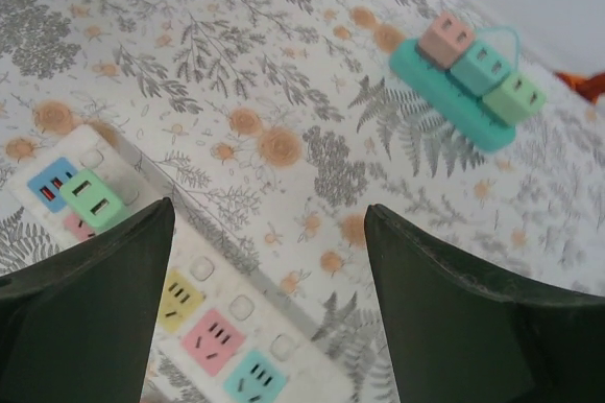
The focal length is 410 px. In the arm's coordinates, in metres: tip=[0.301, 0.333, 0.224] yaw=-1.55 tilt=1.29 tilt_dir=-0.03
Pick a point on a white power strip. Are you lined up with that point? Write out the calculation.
White power strip: pixel (248, 360)
Going straight down, the gripper lands at: (231, 277)
Gap right in the picture ≈ 0.016 m
Gap up in the picture ≈ -0.057 m
Picture right, in the arm's axes = (cos(yaw), sin(yaw)) = (cos(-1.55), sin(-1.55)) = (0.021, -1.000)
Picture up, in the arm's axes = (-sin(yaw), cos(yaw)) = (1.000, 0.021)
Move = gap right × picture right + gap up × picture up = 0.016 × (0.021, -1.000) + (-0.057) × (1.000, 0.021) = (-0.057, -0.017) m
Goal = tip + move = (0.301, 0.333) + (-0.057, -0.017) = (0.244, 0.316) m
Length of the move = √((-0.057)² + (-0.017)²) = 0.059 m
Lined up (within 0.02 m)? 0.059 ≥ 0.02, so no
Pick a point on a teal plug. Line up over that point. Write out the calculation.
Teal plug: pixel (89, 196)
Going straight down, the gripper lands at: (231, 277)
Gap right in the picture ≈ -0.100 m
Gap up in the picture ≈ 0.043 m
Picture right, in the arm's axes = (cos(yaw), sin(yaw)) = (cos(-1.55), sin(-1.55)) = (0.021, -1.000)
Picture up, in the arm's axes = (-sin(yaw), cos(yaw)) = (1.000, 0.021)
Move = gap right × picture right + gap up × picture up = -0.100 × (0.021, -1.000) + 0.043 × (1.000, 0.021) = (0.041, 0.101) m
Goal = tip + move = (0.301, 0.333) + (0.041, 0.101) = (0.342, 0.434) m
Length of the move = √(0.041² + 0.101²) = 0.109 m
Lined up to begin with (within 0.02 m)? 0.109 ≥ 0.02, so no
